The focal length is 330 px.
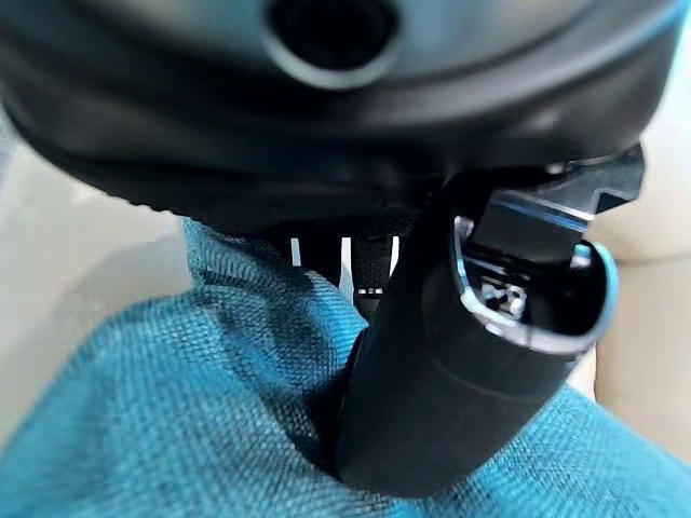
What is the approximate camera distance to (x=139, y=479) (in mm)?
70

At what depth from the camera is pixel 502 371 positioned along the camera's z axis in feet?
0.169

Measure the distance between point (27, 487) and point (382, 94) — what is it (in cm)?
11.8

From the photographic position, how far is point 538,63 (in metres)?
0.046

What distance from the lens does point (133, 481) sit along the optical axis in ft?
0.230

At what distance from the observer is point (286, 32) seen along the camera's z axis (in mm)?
42

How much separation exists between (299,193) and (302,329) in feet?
0.123

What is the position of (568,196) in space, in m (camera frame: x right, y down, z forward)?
(0.036, -0.013, 0.057)

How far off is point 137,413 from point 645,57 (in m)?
0.120

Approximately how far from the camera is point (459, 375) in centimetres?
5.4

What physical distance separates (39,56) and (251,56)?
29mm

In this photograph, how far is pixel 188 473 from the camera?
72 mm

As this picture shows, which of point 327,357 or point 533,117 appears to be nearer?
point 533,117

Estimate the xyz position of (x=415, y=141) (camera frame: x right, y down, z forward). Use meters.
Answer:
(0.008, -0.020, 0.051)

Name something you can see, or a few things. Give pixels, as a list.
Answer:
- blue cloth (162, 433)

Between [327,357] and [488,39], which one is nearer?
[488,39]

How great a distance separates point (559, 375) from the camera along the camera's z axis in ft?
0.171
